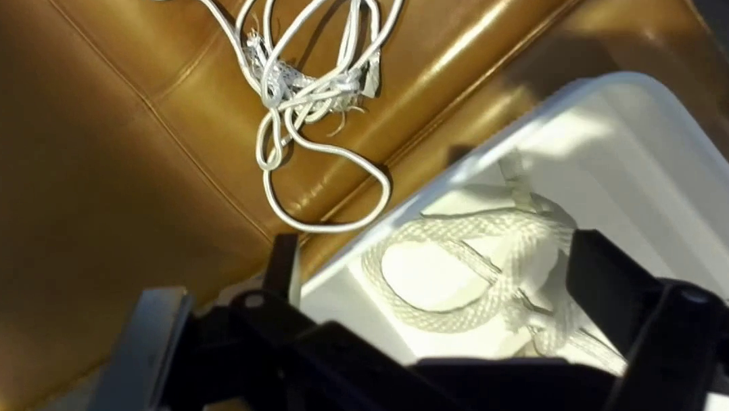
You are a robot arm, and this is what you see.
**Does the spot at <59, 397> sit beyond the 10 centimeters mark from the camera?**
yes

**Does the spot at <171, 160> sit beyond the 100 centimeters mark from the camera?**
no

**Does the spot at <644, 21> sit beyond the 20 centimeters mark from the camera?**
yes

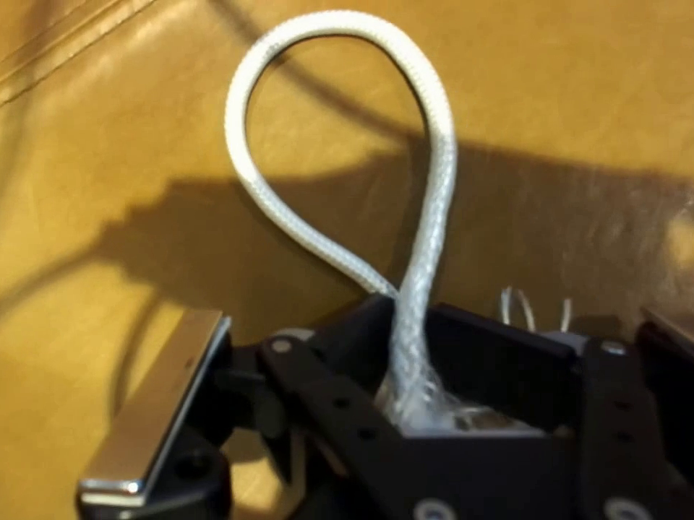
**Does the spot at <117, 352> sit beyond the 30 centimeters mark from the camera?**
no

**Does the spot at <419, 266> sit beyond the 6 centimeters mark from the camera?**
yes

**Does the spot at <95, 176> sit beyond the 40 centimeters mark from the camera?**
no

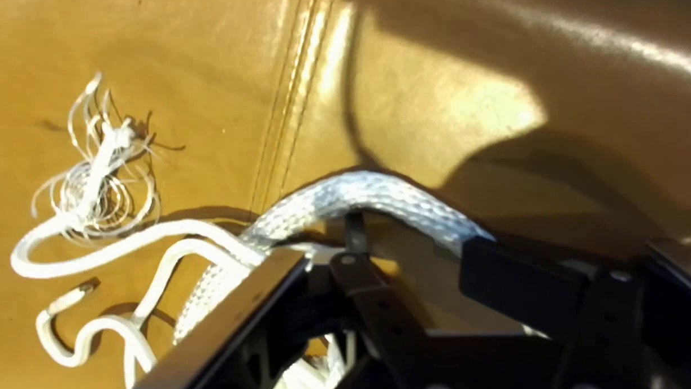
**Does the tan leather chair seat @ <207, 123> sit beyond the 8 centimeters mark from the camera?**
yes

**Does the spot at <321, 273> sit beyond the 20 centimeters mark from the camera?**
no

**Does the spot at <400, 311> sit beyond the 4.7 centimeters mark from the camera?**
yes

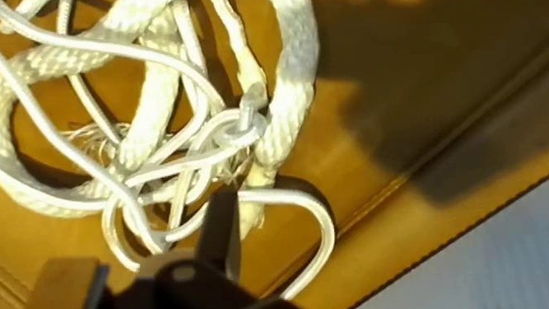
**Does the spot at <344, 42> sit beyond the 50 centimeters mark from the camera?**
no

**Does the spot at <117, 150> sit beyond the 72 centimeters mark from the camera?**
no

**Does the spot at <38, 174> sit beyond the 20 centimeters mark from the camera?**
yes

